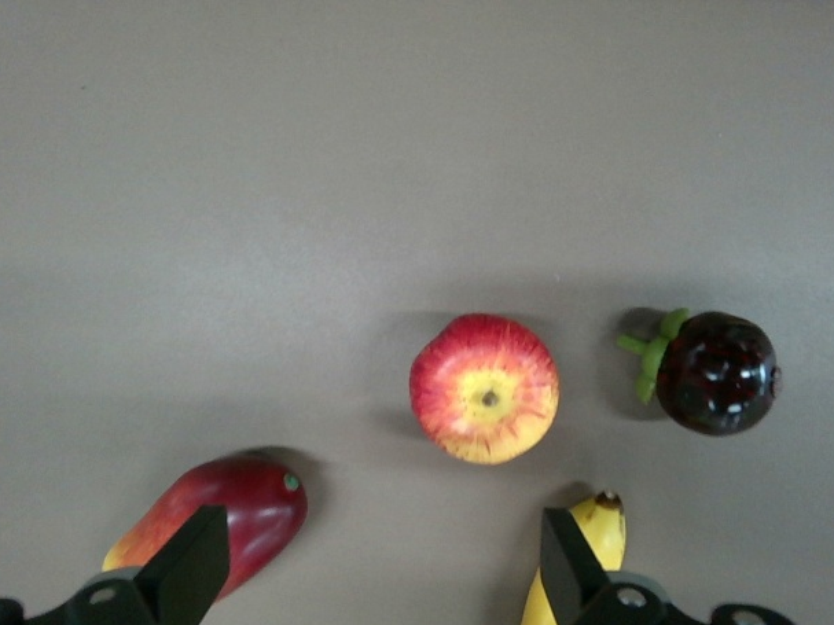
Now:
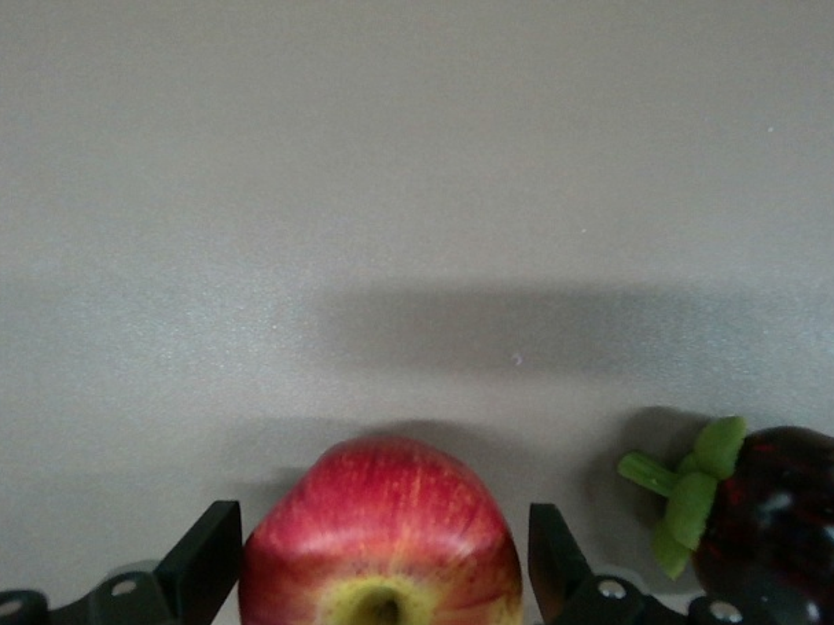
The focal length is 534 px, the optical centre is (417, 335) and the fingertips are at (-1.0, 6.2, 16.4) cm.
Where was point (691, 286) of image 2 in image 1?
[666, 233]
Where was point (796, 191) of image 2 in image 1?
[734, 174]
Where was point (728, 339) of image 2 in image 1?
[687, 267]
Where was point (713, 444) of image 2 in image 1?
[669, 323]
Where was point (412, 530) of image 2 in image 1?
[506, 348]
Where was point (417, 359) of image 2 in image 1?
[496, 277]
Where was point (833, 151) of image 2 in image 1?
[758, 149]
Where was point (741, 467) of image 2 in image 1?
[681, 332]
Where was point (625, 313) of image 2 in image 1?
[624, 249]
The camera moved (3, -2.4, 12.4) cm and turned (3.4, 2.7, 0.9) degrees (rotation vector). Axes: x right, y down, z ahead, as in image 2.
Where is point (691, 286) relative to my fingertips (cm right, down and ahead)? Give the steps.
Same point in image 1: (666, 233)
Lens distortion: small
Without the rotation = (666, 233) rotated by (-3.4, -2.7, -0.9) degrees = (632, 264)
Shift in x = 632 - 691 = -59 px
Pixels from centre = 632 - 417 = 215 px
Depth = (focal length * move right - pixels from centre * move ahead) / shift = (534 * 3 - 215 * 12.4) / (-59) = (1602 - 2666) / (-59) = -1064 / (-59) = 18.0 cm
Right of the camera = (x - centre x) * depth / focal length = (691 - 417) * 18.0 / 534 = 9.2 cm
Down from the camera = (y - centre y) * depth / focal length = (286 - 335) * 18.0 / 534 = -1.7 cm
Offset = (right, down, depth) - fingertips = (9.2, -1.7, 18.0) - (-1.0, 6.2, 16.4) = (10.2, -7.9, 1.6) cm
Would the fingertips close on that exact spot? no
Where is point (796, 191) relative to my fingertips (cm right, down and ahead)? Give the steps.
Same point in image 1: (734, 174)
Lens distortion: small
Without the rotation = (734, 174) rotated by (-3.4, -2.7, -0.9) degrees = (694, 207)
Shift in x = 694 - 796 = -102 px
Pixels from centre = 694 - 417 = 277 px
Depth = (focal length * move right - pixels from centre * move ahead) / shift = (534 * 3 - 277 * 12.4) / (-102) = (1602 - 3434.8) / (-102) = -1832.8 / (-102) = 18.0 cm
Right of the camera = (x - centre x) * depth / focal length = (796 - 417) * 18.0 / 534 = 12.8 cm
Down from the camera = (y - centre y) * depth / focal length = (191 - 335) * 18.0 / 534 = -4.9 cm
Offset = (right, down, depth) - fingertips = (12.8, -4.9, 18.0) - (-1.0, 6.2, 16.4) = (13.8, -11.1, 1.6) cm
Would the fingertips close on that exact spot? no
